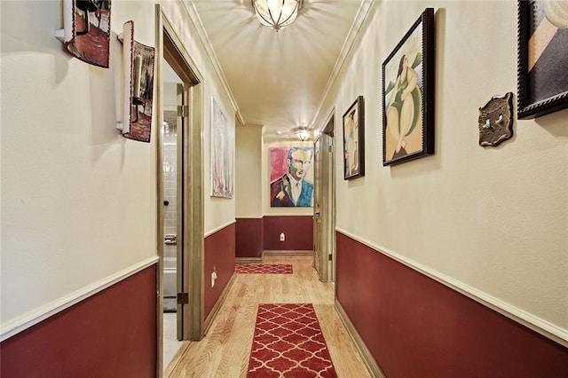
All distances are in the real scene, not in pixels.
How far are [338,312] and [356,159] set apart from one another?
5.43 feet

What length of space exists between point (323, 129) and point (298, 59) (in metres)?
1.47

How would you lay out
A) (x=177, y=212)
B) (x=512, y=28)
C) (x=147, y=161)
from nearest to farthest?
(x=512, y=28), (x=147, y=161), (x=177, y=212)

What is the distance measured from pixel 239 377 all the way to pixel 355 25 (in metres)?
2.60

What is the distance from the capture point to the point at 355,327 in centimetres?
254

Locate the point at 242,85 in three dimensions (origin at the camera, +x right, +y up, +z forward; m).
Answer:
(-0.49, 1.23, 3.75)

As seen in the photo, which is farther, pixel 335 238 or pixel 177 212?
pixel 335 238

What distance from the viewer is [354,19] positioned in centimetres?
230

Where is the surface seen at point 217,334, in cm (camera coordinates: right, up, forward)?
(-57, -125, 273)

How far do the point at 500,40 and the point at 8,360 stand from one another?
153cm

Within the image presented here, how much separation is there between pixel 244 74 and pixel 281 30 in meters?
1.00

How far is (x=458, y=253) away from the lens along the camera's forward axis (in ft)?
3.67

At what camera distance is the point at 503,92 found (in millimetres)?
893

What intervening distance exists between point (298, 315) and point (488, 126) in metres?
2.69

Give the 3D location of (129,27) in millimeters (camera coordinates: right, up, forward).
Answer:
(-583, 606, 1190)

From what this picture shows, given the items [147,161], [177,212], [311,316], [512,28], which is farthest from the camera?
[311,316]

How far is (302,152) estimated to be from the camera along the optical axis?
6582 millimetres

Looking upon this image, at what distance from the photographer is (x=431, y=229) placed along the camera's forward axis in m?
1.32

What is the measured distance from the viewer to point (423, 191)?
4.56 ft

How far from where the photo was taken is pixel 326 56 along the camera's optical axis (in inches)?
116

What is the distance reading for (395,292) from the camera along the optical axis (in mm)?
1715

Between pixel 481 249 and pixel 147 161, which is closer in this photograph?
pixel 481 249
